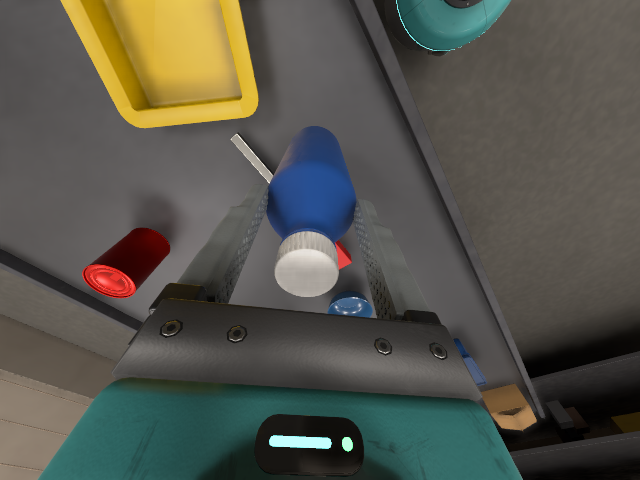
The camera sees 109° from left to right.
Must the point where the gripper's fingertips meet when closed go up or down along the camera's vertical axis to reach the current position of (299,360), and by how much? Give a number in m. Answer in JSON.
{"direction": "down", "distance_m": 0.055}

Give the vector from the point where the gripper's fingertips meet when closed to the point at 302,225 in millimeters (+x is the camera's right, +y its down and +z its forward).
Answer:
(-4, 19, -40)

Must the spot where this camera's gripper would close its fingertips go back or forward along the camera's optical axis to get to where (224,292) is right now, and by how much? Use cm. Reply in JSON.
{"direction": "back", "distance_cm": 8.2}

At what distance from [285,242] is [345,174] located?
0.076m

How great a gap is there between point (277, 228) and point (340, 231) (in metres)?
0.042

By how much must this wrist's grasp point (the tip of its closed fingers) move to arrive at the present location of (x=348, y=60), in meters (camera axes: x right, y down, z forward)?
(0.050, -0.251, 0.186)

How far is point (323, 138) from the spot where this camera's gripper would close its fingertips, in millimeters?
95

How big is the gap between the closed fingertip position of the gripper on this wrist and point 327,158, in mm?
34

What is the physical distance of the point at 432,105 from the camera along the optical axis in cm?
112.2

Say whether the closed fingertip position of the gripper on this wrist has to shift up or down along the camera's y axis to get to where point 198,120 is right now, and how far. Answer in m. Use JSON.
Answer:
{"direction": "up", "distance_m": 0.158}

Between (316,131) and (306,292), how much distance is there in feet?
0.653

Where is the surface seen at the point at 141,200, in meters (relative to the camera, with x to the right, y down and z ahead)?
(-0.380, -0.084, 0.483)

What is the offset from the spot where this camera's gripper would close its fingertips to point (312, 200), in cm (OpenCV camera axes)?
(0.1, 0.4, -2.9)

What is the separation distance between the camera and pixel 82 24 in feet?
0.951

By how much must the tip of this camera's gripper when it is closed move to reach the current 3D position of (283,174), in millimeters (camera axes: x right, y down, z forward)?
(-19, -17, -14)

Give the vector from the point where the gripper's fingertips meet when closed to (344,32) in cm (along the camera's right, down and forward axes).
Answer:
(4.2, -27.7, 16.7)

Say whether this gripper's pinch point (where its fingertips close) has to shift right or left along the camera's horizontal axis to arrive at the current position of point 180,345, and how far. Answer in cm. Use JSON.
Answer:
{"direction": "left", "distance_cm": 2.6}

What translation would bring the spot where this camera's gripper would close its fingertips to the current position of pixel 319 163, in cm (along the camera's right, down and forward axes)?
(0.5, -2.4, -1.3)

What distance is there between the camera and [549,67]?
3.411 ft

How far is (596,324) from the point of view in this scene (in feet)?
7.084
